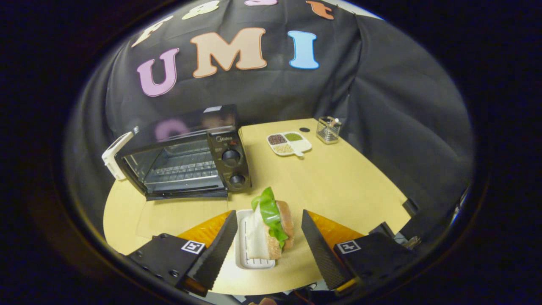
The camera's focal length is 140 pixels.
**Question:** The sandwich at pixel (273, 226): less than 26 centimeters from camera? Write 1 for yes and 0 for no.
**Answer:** 1

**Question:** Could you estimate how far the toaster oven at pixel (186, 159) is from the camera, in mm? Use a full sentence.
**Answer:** In camera coordinates, the toaster oven at pixel (186, 159) has a depth of 413 millimeters.

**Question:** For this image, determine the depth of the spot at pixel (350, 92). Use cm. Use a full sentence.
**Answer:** The spot at pixel (350, 92) sits 75.4 centimeters from the camera.

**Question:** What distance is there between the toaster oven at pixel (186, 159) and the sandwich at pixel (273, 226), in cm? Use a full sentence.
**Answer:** The 3D distance between the toaster oven at pixel (186, 159) and the sandwich at pixel (273, 226) comes to 41.2 centimeters.

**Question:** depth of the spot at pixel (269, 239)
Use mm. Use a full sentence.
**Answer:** The spot at pixel (269, 239) sits 138 millimeters from the camera.

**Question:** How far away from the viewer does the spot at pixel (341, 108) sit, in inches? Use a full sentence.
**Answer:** Seen from the camera, the spot at pixel (341, 108) lies at a depth of 32.0 inches.

